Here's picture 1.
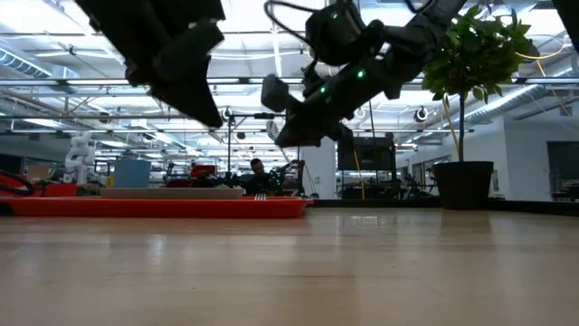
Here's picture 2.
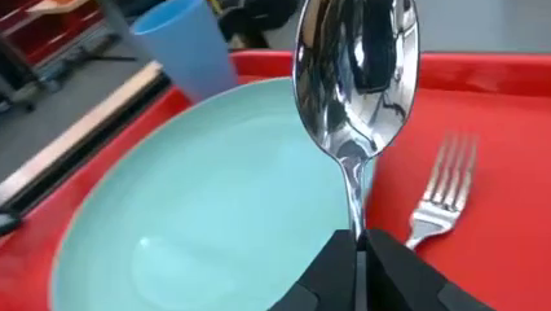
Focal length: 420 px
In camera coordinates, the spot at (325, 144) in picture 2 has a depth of 11.1 centimeters.
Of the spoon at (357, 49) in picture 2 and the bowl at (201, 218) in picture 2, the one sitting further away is the bowl.
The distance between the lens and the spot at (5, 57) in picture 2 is 345.8 centimeters.
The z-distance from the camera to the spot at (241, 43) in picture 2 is 53.3 centimeters.
